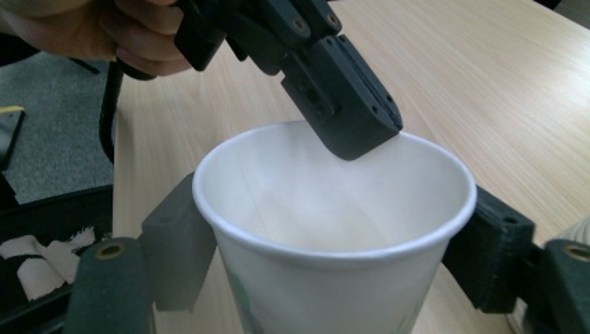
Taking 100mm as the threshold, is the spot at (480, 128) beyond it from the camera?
Yes.
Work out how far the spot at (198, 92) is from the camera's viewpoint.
Approximately 294mm.
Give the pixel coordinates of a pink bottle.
Not found.
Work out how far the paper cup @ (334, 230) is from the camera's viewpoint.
Approximately 111mm.
